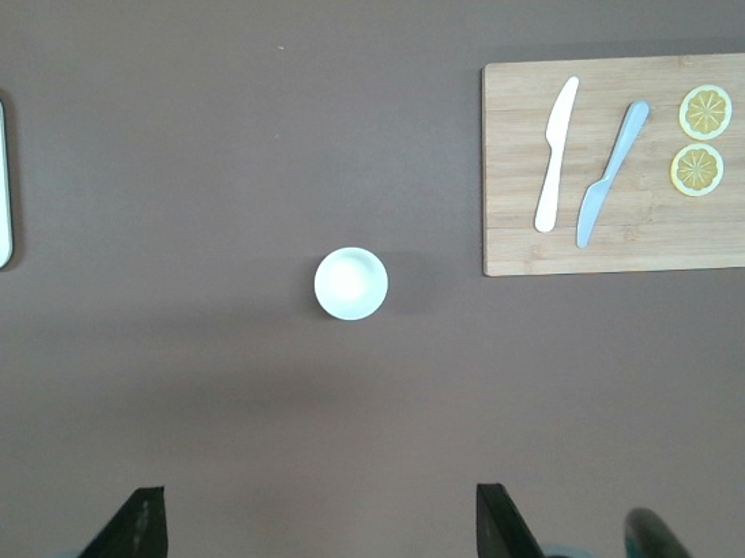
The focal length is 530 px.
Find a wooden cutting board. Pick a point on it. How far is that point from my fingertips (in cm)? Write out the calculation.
Where the fingertips would meet: at (321, 493), depth ≈ 16.4 cm
Wooden cutting board: at (650, 227), depth ≈ 60.5 cm
Forward = object depth − fingertip depth = 60.5 − 16.4 = 44.1 cm
Right of the fingertips ≈ 35.1 cm
Down from the fingertips ≈ -14.5 cm
Straight-line distance = √(forward² + right² + down²) = √(44.1² + 35.1² + (-14.5)²) = 58.2 cm
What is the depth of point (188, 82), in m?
0.60
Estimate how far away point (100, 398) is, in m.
0.66
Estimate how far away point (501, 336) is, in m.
0.64
